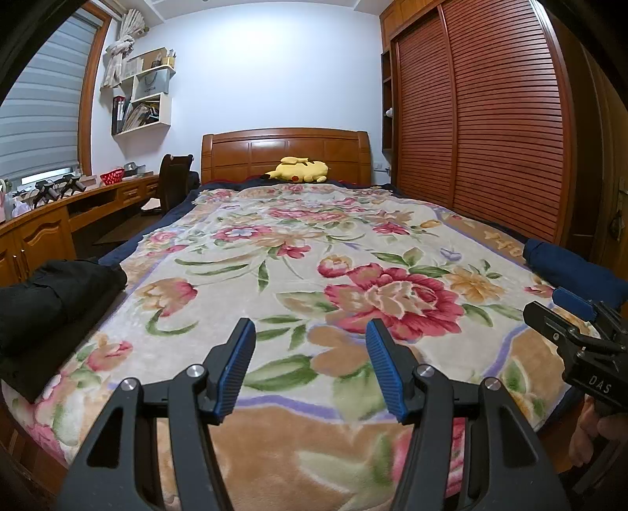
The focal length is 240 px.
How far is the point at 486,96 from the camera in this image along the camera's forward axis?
680 millimetres

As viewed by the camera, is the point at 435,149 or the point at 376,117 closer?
the point at 435,149

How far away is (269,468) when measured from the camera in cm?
14.2

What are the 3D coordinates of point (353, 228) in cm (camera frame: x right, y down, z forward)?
(14.4, -11.3, 82.0)

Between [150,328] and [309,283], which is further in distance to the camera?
[309,283]

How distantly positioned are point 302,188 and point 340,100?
0.999m

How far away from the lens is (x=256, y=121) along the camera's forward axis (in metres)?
1.782

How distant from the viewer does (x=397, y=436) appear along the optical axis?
6.54 inches

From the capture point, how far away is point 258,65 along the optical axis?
61.79 inches

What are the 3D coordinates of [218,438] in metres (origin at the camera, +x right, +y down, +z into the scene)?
(-0.086, 0.160, 0.164)

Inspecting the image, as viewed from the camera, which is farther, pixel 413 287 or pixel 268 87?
pixel 268 87

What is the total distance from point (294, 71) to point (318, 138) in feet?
2.280

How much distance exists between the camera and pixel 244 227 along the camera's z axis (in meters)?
0.860

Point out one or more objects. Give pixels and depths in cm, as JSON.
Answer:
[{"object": "floral blanket", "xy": [298, 252], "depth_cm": 63.9}]

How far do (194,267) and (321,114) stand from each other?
1.873m

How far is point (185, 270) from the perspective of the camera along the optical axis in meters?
0.524

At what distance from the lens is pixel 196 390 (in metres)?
0.065

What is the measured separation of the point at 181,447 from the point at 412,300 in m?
0.428
